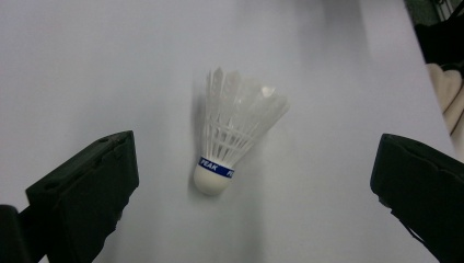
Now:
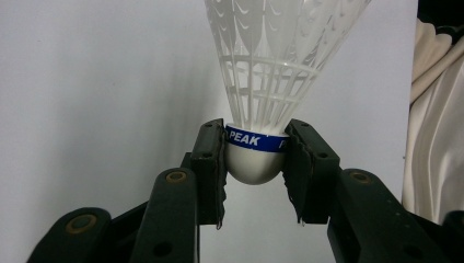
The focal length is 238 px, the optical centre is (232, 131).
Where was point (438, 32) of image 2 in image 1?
[444, 69]
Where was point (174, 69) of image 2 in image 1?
[198, 142]
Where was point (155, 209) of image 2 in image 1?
on the gripper
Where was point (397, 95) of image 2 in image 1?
[434, 133]
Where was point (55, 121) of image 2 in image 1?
hidden
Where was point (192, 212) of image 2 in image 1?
on the gripper
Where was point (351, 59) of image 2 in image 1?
[374, 105]
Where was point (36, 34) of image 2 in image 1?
[64, 129]
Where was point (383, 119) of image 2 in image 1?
hidden
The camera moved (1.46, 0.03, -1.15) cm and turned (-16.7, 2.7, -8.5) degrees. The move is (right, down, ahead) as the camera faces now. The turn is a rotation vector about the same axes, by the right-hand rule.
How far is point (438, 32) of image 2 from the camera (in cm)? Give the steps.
In image 1: (444, 69)
Lens distortion: small
Corrected for the turn = (444, 69) rotated by (16.7, -2.7, 8.5) degrees = (458, 27)
Shift in x = 458 - 438 = 20 px
Pixels from centre = 458 - 232 = 226 px
Depth = (focal length * move right - pixels from centre * move ahead) / shift = (238 * 1.46 - 226 * (-1.15)) / 20 = (347.48 - (-259.9)) / 20 = 607.38 / 20 = 30.4 cm
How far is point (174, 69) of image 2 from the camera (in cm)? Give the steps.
In image 1: (198, 142)
Lens distortion: small
Corrected for the turn = (198, 142) rotated by (16.7, -2.7, 8.5) degrees = (189, 65)
Shift in x = 189 - 174 = 15 px
Pixels from centre = 189 - 232 = -43 px
Depth = (focal length * move right - pixels from centre * move ahead) / shift = (238 * 1.46 - (-43) * (-1.15)) / 15 = (347.48 - 49.45) / 15 = 298.03 / 15 = 19.9 cm
